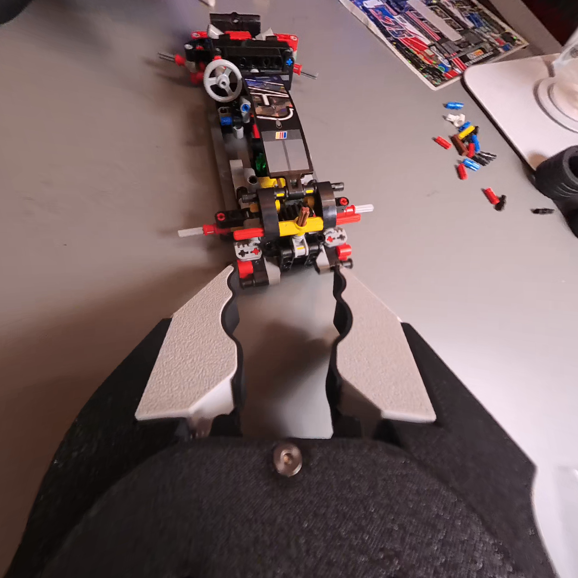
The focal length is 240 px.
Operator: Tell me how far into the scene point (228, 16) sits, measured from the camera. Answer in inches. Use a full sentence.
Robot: The distance between the lens and point (228, 16) is 7.4 inches.
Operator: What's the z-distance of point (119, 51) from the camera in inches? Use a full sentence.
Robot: The photo places point (119, 51) at a depth of 8.3 inches.
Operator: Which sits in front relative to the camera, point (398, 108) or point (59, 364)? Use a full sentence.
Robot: In this photo, of point (398, 108) and point (59, 364), the one closer to the camera is point (59, 364).
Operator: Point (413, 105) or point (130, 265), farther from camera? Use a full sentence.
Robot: Of point (413, 105) and point (130, 265), the one sitting further away is point (413, 105).
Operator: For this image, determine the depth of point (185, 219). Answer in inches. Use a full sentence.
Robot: From the viewpoint of this photo, point (185, 219) is 6.8 inches away.
